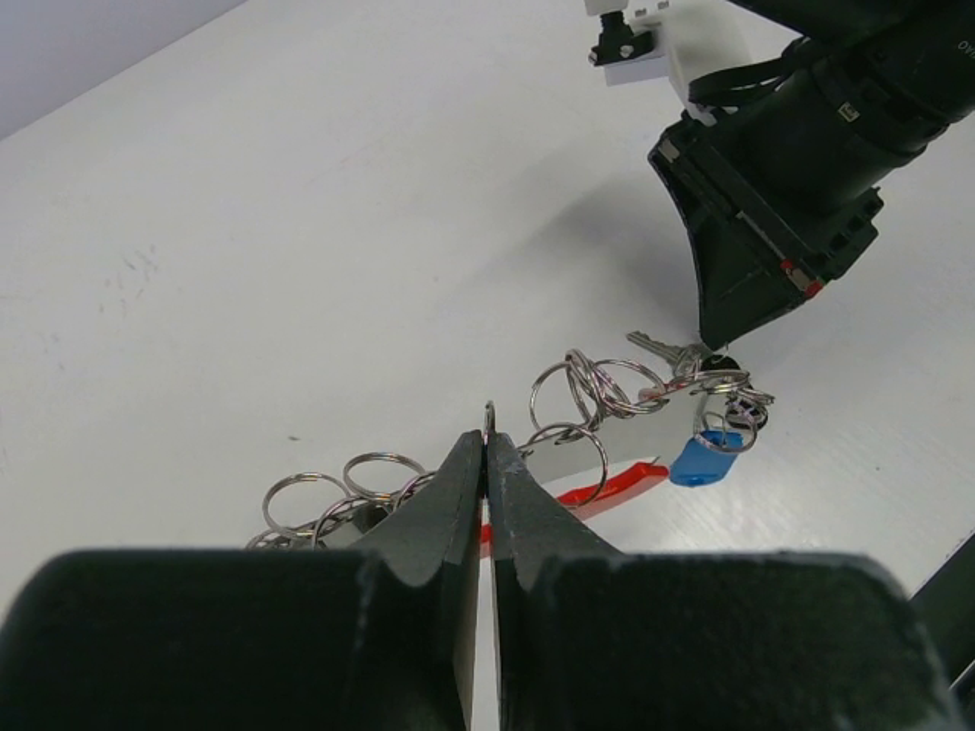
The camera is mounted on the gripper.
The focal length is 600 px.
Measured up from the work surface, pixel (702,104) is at 12.8 cm.
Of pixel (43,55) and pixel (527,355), pixel (43,55) is higher.
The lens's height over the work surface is 31.4 cm.
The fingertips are 17.4 cm off the work surface.
